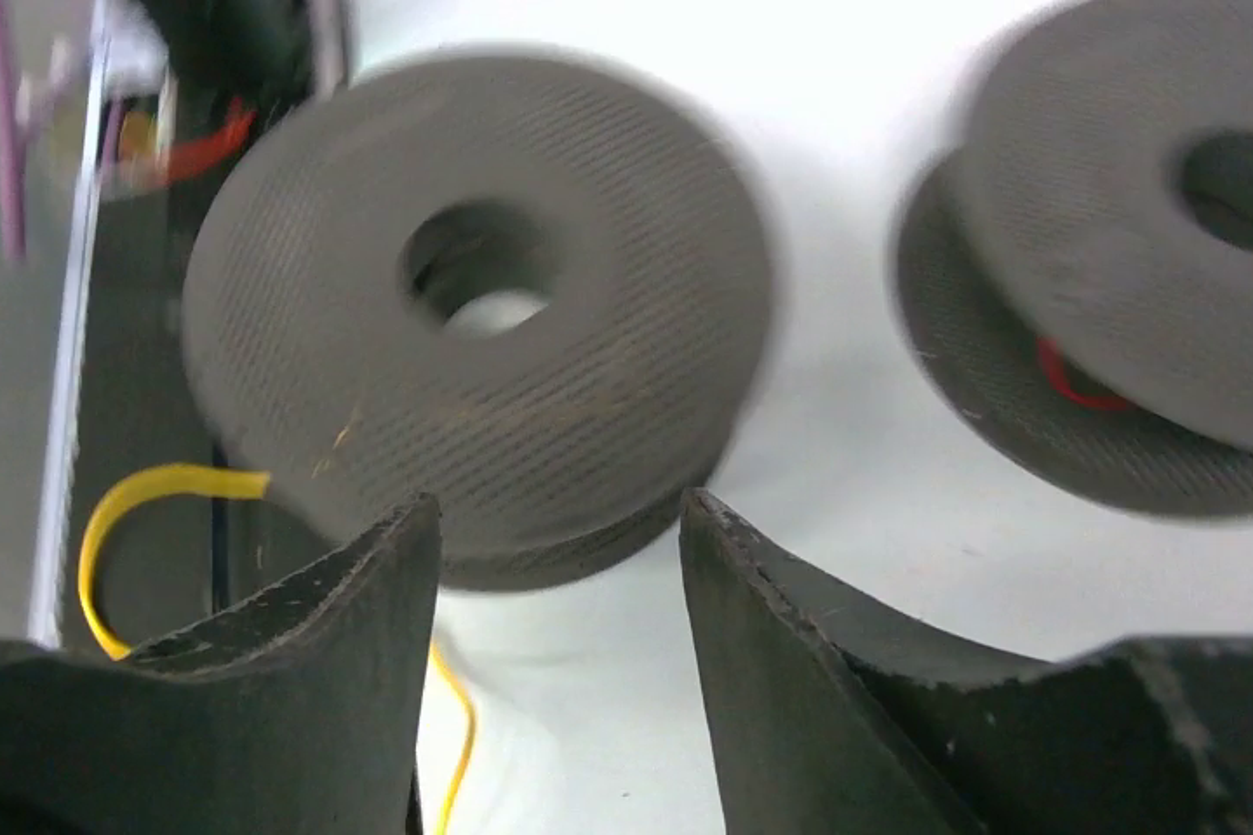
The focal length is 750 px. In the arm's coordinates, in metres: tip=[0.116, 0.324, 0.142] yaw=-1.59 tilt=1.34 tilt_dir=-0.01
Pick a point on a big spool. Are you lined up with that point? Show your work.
Big spool: pixel (1095, 230)
Where the gripper would land, going straight down: (569, 629)
Gap right in the picture ≈ 0.179 m
Gap up in the picture ≈ 0.116 m
Picture right, in the arm's axes = (cos(yaw), sin(yaw)) = (cos(-1.59), sin(-1.59)) = (-0.019, -1.000)
Picture up, in the arm's axes = (-sin(yaw), cos(yaw)) = (1.000, -0.019)
Move = gap right * picture right + gap up * picture up = 0.179 * (-0.019, -1.000) + 0.116 * (1.000, -0.019) = (0.113, -0.181) m
New position = tip + move = (0.116, 0.324) + (0.113, -0.181) = (0.229, 0.143) m
Length of the move = sqrt(0.113^2 + (-0.181)^2) = 0.213 m
Lined up (within 0.02 m)? 0.213 >= 0.02, so no
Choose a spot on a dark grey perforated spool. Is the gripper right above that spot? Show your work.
Dark grey perforated spool: pixel (552, 421)
Where the gripper would land, going straight down: (569, 629)
Gap right in the picture ≈ -0.004 m
Gap up in the picture ≈ 0.050 m
Picture right, in the arm's axes = (cos(yaw), sin(yaw)) = (cos(-1.59), sin(-1.59)) = (-0.019, -1.000)
Picture up, in the arm's axes = (-sin(yaw), cos(yaw)) = (1.000, -0.019)
Move = gap right * picture right + gap up * picture up = -0.004 * (-0.019, -1.000) + 0.050 * (1.000, -0.019) = (0.050, 0.003) m
New position = tip + move = (0.116, 0.324) + (0.050, 0.003) = (0.166, 0.327) m
Length of the move = sqrt(0.050^2 + 0.003^2) = 0.050 m
Lined up (within 0.02 m)? 0.050 >= 0.02, so no
